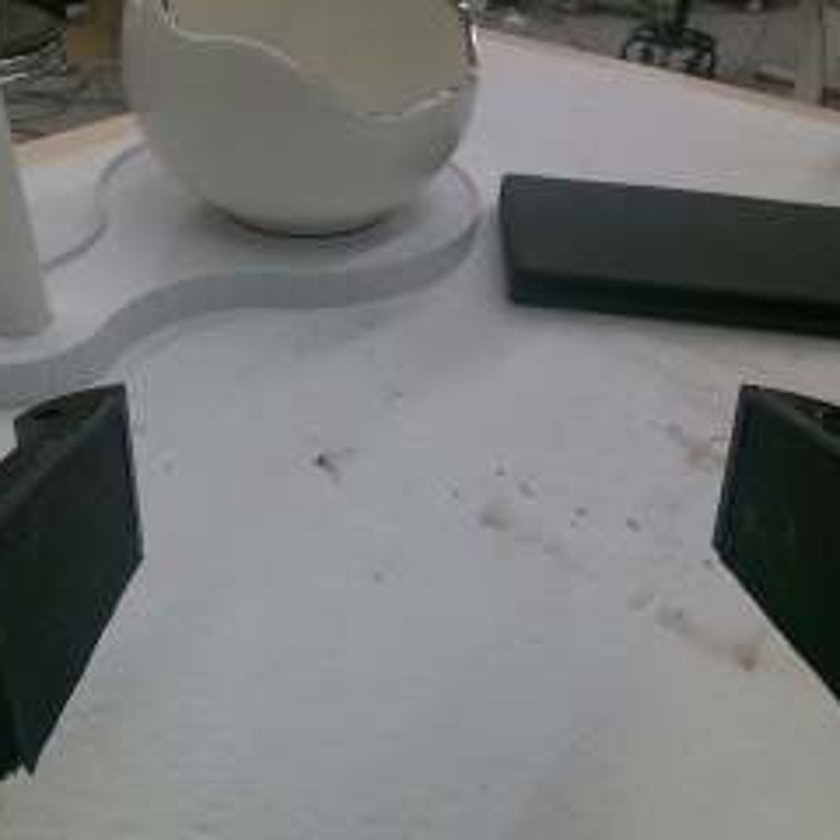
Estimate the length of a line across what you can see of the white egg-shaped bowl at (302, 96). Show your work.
Physical size ≈ 11.9 cm
Opposite edges: (138, 117), (467, 117)
Apparent size = 467 − 138 = 329 px
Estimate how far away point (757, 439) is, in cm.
9.5
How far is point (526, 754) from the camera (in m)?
0.160
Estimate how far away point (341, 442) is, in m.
0.231
